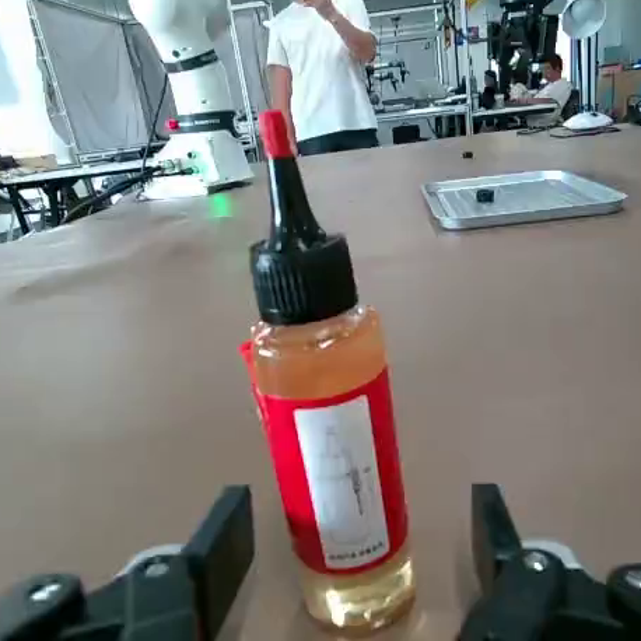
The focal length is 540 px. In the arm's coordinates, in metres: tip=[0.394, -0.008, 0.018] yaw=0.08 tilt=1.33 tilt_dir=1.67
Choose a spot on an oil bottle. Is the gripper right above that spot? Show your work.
Oil bottle: pixel (325, 458)
Going straight down, the gripper lands at: (375, 559)
Error right in the image ~ -0.004 m
Error up in the image ~ -0.025 m (as if seen from straight overhead; perspective puts the point's pixel above the landing spot)
Image right, in the arm's axes = (cos(yaw), sin(yaw)) = (cos(0.08), sin(0.08)) = (0.997, 0.080)
Image up, in the arm's axes = (-sin(yaw), cos(yaw)) = (-0.080, 0.997)
Move = error right * image right + error up * image up = -0.004 * (0.997, 0.080) + (-0.025) * (-0.080, 0.997) = (-0.002, -0.025) m
New position = tip + move = (0.394, -0.008) + (-0.002, -0.025) = (0.392, -0.033) m
Length of the move = sqrt((-0.002)**2 + (-0.025)**2) = 0.025 m
Lined up (within 0.02 m)? 0.025 >= 0.02, so no
